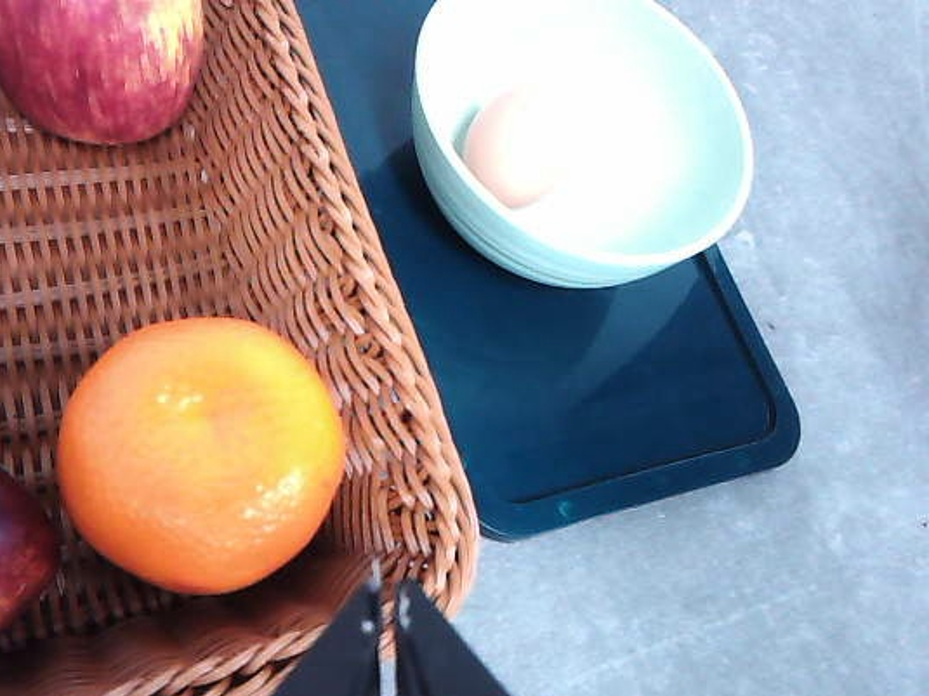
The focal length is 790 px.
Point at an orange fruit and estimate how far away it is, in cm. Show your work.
Location: (202, 446)
Endpoints: (138, 575), (262, 328)
Size in pixels = √((262 − 138)² + (575 − 328)²) = 276 px
Physical size ≈ 7.3 cm
Distance = focal length × physical size / size in pixels = 790 × 7.3 / 276 = 20.9 cm
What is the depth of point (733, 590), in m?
0.313
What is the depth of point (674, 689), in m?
0.291
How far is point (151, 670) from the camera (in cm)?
18.9
